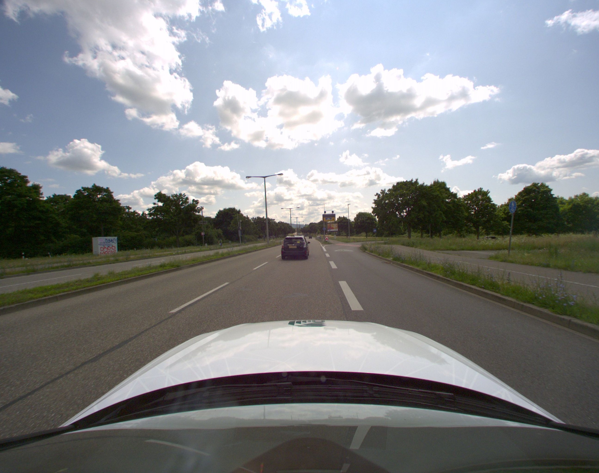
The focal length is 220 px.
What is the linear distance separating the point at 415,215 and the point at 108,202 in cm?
5407

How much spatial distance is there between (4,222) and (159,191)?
817 inches

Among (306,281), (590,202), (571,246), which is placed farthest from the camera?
(590,202)

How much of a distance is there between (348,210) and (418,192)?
15.5 metres

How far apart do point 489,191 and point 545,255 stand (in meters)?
53.2

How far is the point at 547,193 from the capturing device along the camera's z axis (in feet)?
155

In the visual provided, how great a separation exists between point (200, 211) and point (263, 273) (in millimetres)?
45506

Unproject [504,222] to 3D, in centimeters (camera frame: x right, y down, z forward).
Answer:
(4407, -262, 4927)

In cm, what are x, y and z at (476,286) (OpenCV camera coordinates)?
(453, 133, 589)

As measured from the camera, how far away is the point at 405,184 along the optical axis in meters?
45.1

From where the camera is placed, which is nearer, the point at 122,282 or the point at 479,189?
the point at 122,282

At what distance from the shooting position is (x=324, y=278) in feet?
26.2

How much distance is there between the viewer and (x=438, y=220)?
135 feet

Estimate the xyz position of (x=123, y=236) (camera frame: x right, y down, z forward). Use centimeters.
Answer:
(-3370, 24, 4179)

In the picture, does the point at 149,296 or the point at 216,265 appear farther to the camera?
the point at 216,265

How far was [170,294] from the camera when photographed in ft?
19.5

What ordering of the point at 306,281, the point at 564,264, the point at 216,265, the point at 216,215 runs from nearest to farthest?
the point at 306,281, the point at 564,264, the point at 216,265, the point at 216,215

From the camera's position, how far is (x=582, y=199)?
45176mm

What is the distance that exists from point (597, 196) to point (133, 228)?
9747 centimetres

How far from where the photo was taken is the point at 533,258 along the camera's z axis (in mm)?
9377

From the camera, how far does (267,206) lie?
1320 inches

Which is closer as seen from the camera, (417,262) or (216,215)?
(417,262)

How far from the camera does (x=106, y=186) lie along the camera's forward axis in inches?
1577
